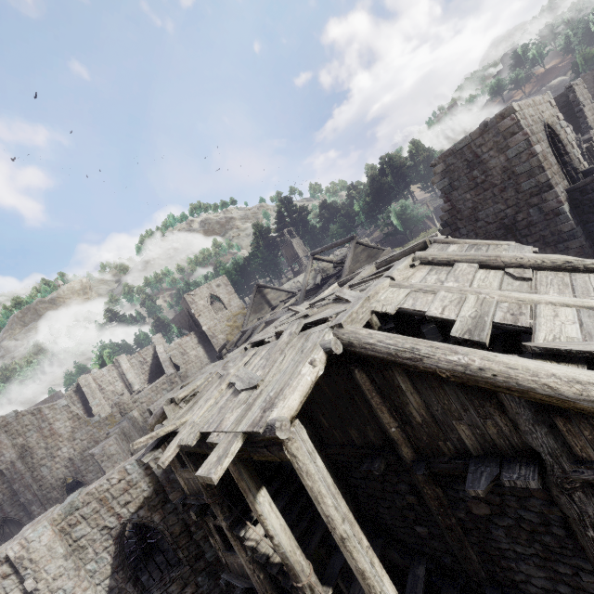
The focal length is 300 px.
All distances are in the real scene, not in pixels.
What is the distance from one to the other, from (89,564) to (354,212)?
242 ft

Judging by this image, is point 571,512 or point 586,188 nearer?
point 571,512

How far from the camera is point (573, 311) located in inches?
217

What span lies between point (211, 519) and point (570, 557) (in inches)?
329

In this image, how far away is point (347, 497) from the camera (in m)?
7.69

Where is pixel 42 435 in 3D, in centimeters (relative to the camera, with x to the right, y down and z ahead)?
(-2321, 1264, 2706)

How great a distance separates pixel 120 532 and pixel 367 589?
39.5 ft

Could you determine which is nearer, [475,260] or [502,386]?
[502,386]

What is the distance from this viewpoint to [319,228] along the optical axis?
70500 mm

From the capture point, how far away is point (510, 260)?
25.3 feet

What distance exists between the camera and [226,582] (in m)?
9.30

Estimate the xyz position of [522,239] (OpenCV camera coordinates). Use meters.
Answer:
(11.36, -2.88, 14.98)

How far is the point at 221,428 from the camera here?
5.22m

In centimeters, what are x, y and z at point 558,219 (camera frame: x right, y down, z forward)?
(1195, -355, 1359)

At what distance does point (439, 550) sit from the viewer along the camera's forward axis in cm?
656

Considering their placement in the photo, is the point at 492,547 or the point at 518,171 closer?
the point at 492,547

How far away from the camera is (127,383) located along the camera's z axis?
124 feet

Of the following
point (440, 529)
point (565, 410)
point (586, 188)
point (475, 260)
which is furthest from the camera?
point (586, 188)

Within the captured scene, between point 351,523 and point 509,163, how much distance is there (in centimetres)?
1634

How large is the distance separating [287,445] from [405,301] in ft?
13.5

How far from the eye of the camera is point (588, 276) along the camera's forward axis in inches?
266

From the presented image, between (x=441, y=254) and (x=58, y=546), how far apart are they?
1681 centimetres

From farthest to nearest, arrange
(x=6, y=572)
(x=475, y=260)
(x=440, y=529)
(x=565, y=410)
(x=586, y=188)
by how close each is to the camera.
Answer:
(x=586, y=188), (x=6, y=572), (x=475, y=260), (x=440, y=529), (x=565, y=410)
